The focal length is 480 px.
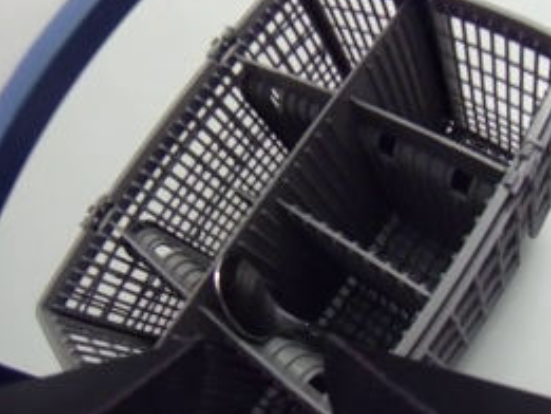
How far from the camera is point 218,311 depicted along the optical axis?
0.592ft

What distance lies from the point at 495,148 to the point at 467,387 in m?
0.20

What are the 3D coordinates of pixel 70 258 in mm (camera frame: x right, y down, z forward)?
(-98, 24, 214)

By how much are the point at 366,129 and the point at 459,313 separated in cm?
8.4

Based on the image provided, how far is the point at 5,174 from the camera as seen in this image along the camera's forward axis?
0.10 m

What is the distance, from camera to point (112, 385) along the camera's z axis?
0.07 meters

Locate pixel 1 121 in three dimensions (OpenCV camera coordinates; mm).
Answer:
(-60, -20, 92)

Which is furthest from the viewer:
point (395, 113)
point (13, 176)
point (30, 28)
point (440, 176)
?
point (30, 28)

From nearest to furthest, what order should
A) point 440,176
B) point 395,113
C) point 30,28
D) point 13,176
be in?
point 13,176
point 440,176
point 395,113
point 30,28

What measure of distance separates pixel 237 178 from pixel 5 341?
30.0 cm

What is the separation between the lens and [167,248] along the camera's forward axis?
0.692 ft

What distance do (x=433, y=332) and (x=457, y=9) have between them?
0.438 ft

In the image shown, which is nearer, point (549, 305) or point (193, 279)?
point (193, 279)

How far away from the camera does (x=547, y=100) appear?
0.14 metres

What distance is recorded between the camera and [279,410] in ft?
0.81

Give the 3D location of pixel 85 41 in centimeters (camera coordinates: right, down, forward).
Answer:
(-4.1, -3.6, 9.3)

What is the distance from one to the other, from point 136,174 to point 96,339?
8.4cm

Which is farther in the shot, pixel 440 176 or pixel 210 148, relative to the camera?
pixel 210 148

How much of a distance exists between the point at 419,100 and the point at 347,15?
6.0 centimetres

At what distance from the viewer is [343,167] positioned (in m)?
0.20

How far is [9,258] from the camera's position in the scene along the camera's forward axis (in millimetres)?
429

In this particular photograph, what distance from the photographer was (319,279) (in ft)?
0.77
